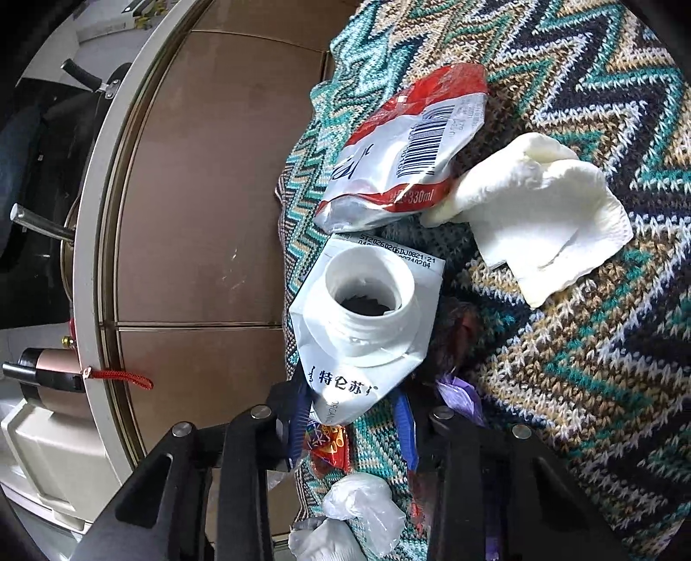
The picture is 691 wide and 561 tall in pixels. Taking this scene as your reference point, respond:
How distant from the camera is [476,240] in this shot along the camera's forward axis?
96mm

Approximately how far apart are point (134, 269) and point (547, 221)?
1.424 feet

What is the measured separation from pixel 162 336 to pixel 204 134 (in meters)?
0.32

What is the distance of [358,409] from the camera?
0.304ft

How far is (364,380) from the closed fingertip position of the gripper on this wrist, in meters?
0.05

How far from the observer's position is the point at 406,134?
0.09m

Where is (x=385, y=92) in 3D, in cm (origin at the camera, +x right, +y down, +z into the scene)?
(2.3, -13.8, 14.3)

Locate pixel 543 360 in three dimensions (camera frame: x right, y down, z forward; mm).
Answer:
(66, 23, 73)

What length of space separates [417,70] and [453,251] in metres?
0.12

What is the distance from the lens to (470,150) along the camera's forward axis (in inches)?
3.72

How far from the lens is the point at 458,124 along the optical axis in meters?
0.07

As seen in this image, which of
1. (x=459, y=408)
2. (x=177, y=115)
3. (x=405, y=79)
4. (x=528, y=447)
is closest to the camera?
(x=528, y=447)

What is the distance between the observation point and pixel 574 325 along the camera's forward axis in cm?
6.3

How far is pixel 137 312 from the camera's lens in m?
0.29

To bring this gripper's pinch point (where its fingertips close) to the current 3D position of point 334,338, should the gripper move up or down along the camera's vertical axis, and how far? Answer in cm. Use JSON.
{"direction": "up", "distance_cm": 2.4}

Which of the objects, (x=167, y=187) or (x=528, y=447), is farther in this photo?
(x=167, y=187)

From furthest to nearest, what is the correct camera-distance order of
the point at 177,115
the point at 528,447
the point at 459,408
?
the point at 177,115
the point at 459,408
the point at 528,447

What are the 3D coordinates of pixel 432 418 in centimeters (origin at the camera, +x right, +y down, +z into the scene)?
(2.6, 4.0, 7.6)

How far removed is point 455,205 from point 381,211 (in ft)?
0.08

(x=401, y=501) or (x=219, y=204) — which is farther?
(x=219, y=204)

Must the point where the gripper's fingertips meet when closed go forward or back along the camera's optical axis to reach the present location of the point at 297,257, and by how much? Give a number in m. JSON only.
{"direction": "forward", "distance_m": 0.172}

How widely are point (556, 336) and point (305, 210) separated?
0.878 ft

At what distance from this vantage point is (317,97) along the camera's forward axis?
211 millimetres

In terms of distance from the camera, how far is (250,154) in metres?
0.36

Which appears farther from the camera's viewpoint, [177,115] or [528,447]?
[177,115]

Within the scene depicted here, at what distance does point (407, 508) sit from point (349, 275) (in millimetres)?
155

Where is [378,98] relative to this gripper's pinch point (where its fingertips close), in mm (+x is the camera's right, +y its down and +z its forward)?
(18, -175, 21)
